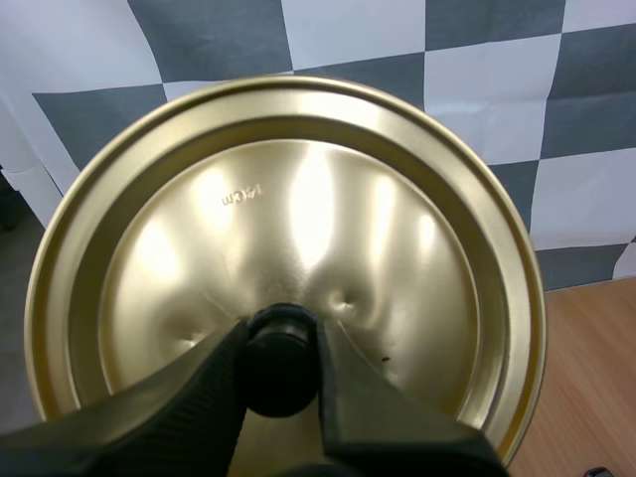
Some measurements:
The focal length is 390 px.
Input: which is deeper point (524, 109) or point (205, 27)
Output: point (524, 109)
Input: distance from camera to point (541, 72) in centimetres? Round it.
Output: 47 cm
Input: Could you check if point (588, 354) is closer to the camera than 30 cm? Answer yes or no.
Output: no
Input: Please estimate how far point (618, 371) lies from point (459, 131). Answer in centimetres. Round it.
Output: 39 cm
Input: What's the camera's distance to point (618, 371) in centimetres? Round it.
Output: 52 cm
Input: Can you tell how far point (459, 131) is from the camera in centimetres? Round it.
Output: 51 cm
